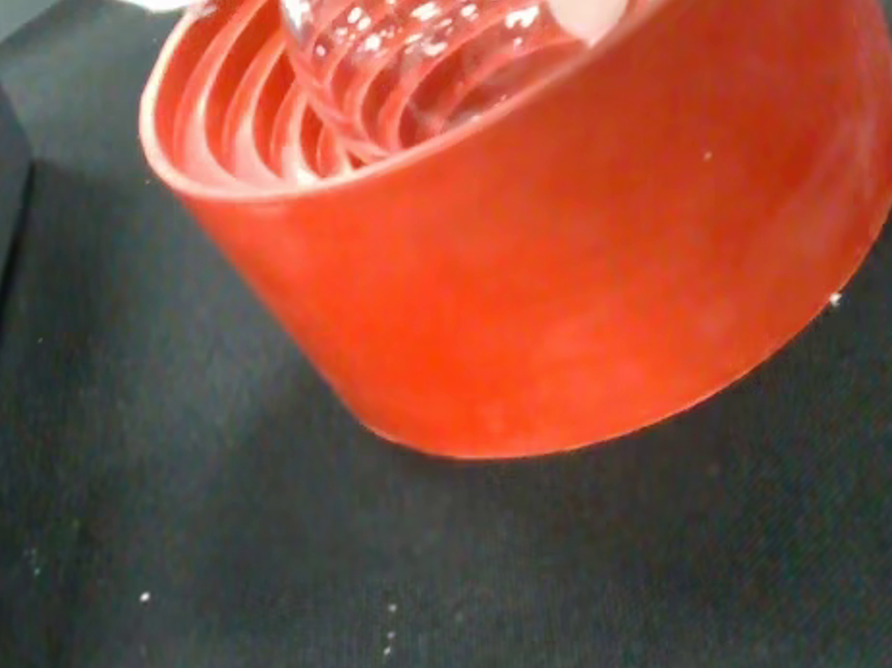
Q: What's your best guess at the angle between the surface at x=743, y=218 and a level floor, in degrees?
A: 89
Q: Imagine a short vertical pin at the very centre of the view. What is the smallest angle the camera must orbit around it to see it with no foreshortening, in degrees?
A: 37
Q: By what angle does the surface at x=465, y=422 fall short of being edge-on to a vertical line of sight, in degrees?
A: 2
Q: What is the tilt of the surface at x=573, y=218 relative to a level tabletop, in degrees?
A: 89
